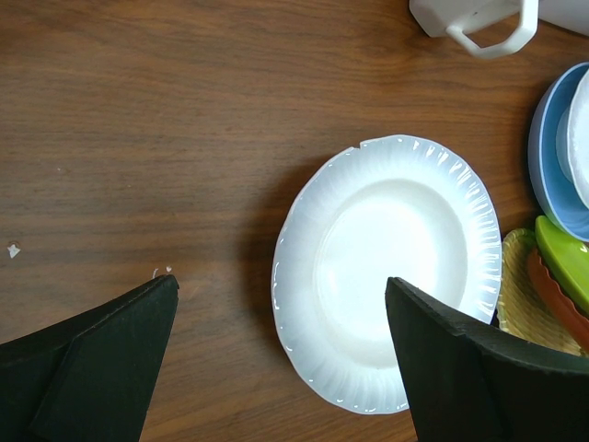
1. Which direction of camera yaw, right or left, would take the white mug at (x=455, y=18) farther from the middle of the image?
left
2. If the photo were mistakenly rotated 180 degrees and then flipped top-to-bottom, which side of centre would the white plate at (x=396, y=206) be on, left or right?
left
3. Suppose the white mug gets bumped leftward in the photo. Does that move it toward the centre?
yes
